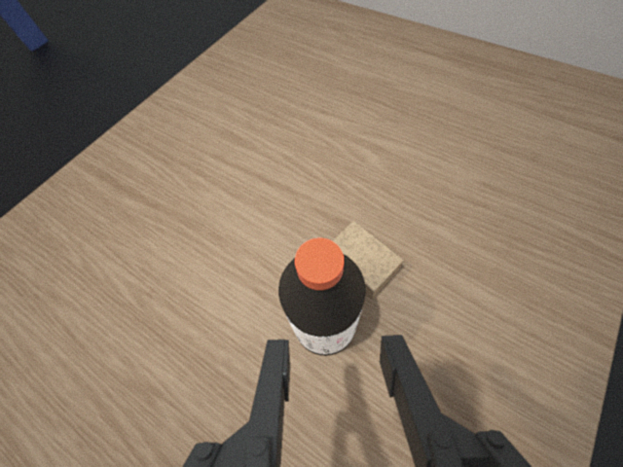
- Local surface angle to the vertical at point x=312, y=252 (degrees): 90
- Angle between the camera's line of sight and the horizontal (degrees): 62
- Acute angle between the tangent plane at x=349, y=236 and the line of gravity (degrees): 90
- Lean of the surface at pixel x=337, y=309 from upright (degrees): 30
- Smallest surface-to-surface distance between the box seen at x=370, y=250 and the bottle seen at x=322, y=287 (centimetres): 2
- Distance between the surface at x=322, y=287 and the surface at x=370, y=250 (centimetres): 17
